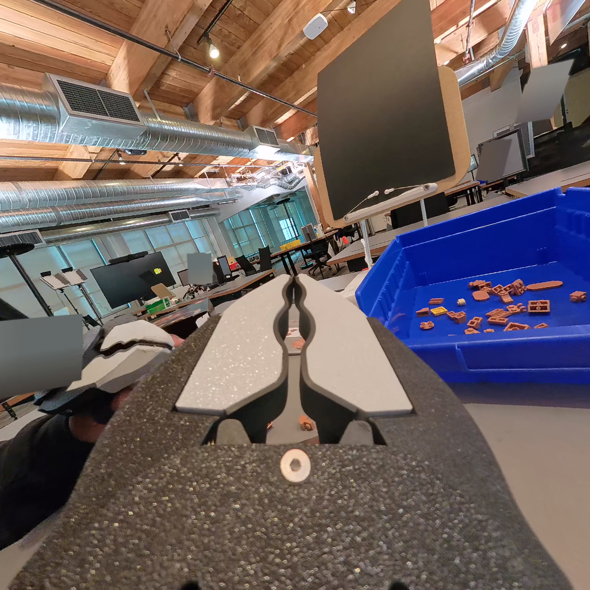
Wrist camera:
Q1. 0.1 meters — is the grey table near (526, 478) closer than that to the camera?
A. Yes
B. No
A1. B

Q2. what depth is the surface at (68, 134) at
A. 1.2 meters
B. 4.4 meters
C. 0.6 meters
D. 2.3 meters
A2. D

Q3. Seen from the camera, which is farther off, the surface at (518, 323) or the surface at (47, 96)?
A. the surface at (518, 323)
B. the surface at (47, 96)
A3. B

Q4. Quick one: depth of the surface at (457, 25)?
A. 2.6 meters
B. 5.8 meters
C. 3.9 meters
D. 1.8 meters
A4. C

